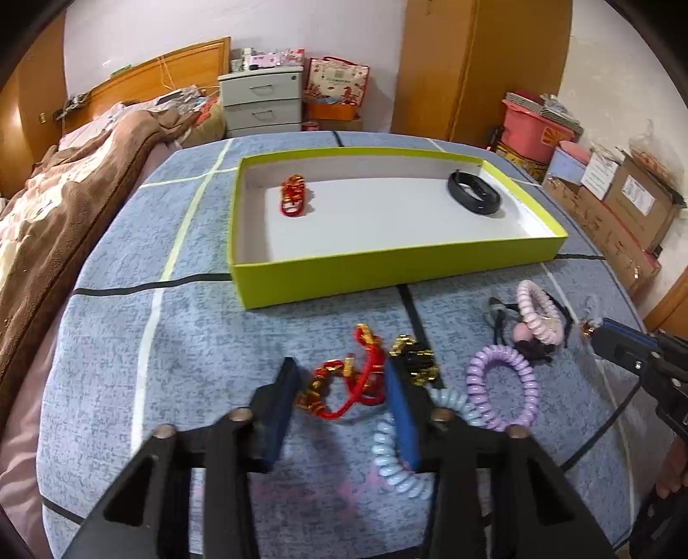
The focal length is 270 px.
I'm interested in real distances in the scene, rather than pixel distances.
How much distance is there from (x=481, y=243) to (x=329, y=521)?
16.9cm

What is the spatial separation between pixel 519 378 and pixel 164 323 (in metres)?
0.214

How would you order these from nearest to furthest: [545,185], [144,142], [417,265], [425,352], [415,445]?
[415,445] < [425,352] < [417,265] < [144,142] < [545,185]

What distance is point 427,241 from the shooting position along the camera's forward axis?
0.190 meters

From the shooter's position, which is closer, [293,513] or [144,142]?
[293,513]

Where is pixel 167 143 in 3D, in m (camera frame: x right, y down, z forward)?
(-0.553, -0.490, 0.612)

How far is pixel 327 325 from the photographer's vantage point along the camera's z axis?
0.465 ft

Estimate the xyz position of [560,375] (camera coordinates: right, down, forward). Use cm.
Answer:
(14.8, 5.3, 12.5)

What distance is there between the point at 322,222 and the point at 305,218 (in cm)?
1.4

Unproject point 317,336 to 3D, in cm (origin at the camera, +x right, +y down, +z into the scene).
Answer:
(-1.1, 2.1, 13.7)

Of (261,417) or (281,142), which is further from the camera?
(281,142)

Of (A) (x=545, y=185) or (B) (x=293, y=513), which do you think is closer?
(B) (x=293, y=513)

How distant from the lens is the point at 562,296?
171 millimetres

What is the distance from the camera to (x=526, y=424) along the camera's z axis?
4.09 inches

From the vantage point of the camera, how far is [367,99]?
1375 millimetres

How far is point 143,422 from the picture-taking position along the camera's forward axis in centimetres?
9.4

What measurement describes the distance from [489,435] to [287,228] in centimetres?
17.8

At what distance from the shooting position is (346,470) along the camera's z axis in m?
0.096

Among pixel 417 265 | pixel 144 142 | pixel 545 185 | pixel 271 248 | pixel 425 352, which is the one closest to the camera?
pixel 425 352

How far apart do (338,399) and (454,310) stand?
3.48 inches

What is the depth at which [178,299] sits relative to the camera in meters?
0.142

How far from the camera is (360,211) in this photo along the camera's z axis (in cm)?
20.8

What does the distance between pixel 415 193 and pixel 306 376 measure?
0.200m
